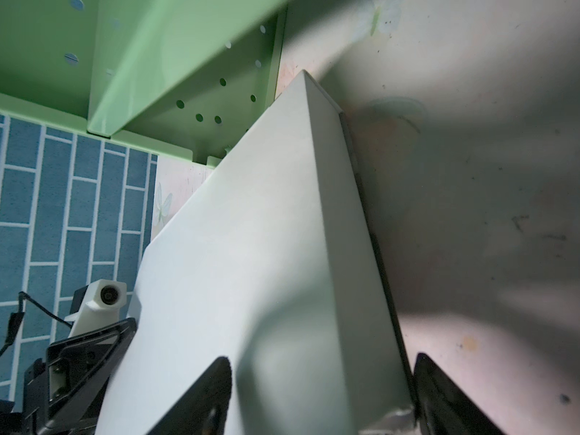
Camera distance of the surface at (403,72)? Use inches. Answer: Approximately 5.6in.
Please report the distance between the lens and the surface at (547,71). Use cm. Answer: Approximately 9.3cm.
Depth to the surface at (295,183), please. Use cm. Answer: Maybe 11.2cm.
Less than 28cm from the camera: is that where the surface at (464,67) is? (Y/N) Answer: Y
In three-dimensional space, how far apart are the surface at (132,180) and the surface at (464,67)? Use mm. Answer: 641mm or so.
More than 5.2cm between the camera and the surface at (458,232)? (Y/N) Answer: Y
